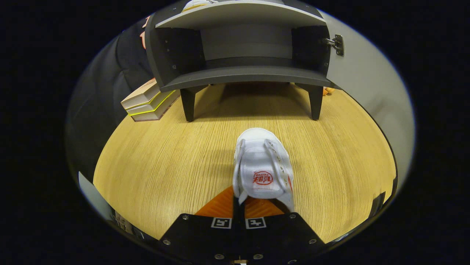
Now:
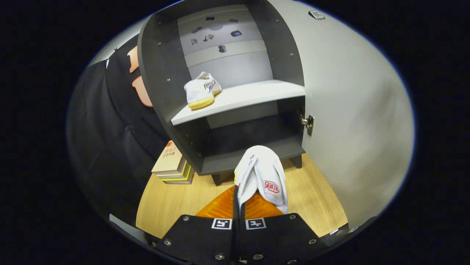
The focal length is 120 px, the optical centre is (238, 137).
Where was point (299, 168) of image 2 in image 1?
[314, 119]
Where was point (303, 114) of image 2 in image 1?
[326, 37]
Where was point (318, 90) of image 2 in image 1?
out of view
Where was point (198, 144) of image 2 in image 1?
[177, 56]
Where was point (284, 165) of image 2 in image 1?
[293, 110]
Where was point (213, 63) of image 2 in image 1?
out of view
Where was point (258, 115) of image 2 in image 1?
[268, 51]
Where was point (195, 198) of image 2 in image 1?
[155, 137]
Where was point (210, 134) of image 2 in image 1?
[202, 62]
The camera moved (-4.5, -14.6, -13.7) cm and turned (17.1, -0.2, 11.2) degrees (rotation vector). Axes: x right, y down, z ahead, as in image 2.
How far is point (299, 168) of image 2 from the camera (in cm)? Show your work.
Same point in image 1: (314, 119)
Lens distortion: too large to triangulate
Depth ≈ 40.1 cm
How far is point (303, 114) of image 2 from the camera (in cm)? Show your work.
Same point in image 1: (326, 37)
Lens distortion: too large to triangulate
Depth ≈ 29.0 cm
